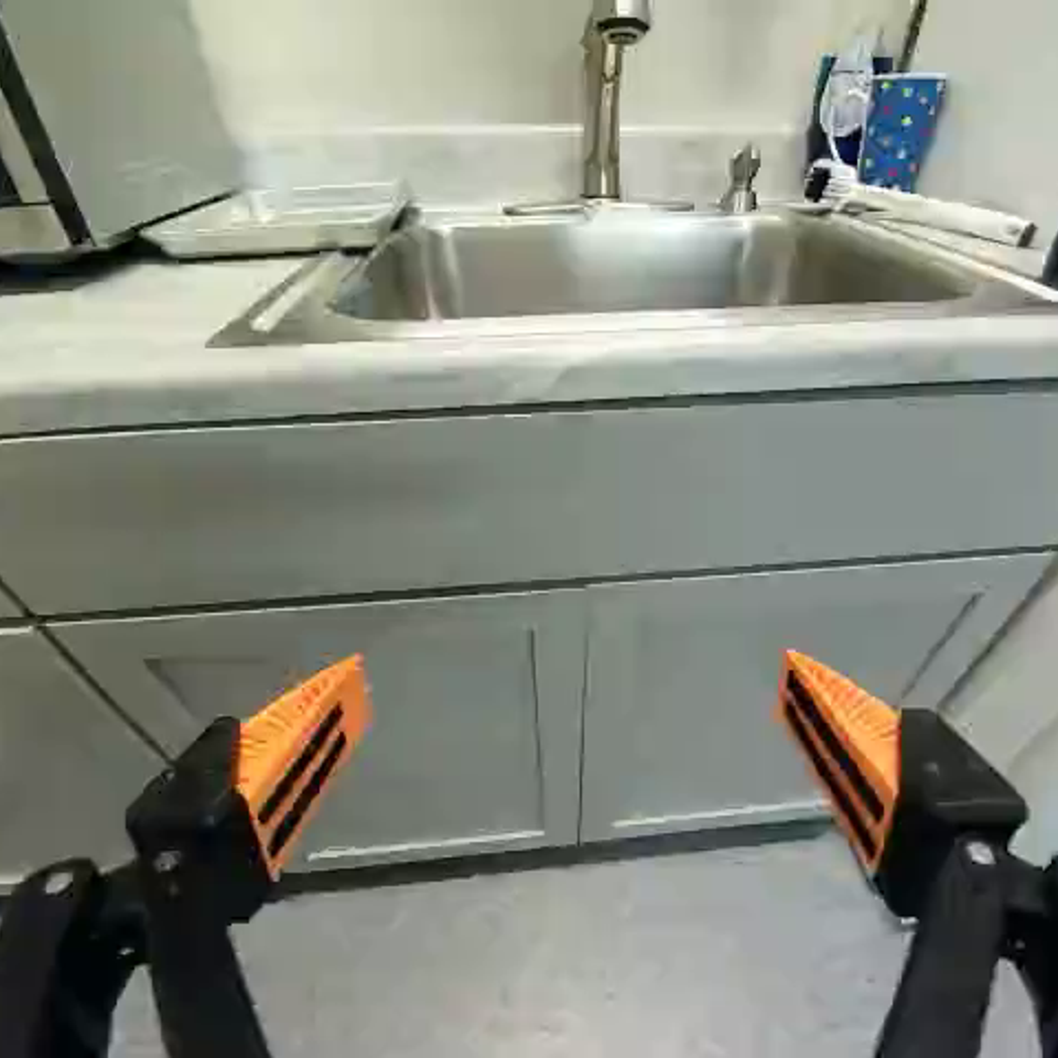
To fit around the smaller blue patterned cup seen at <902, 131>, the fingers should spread 82 millimeters.
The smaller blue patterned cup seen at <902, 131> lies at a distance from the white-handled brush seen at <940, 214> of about 130 millimeters.
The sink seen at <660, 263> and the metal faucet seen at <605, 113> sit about 181 millimeters from each other.
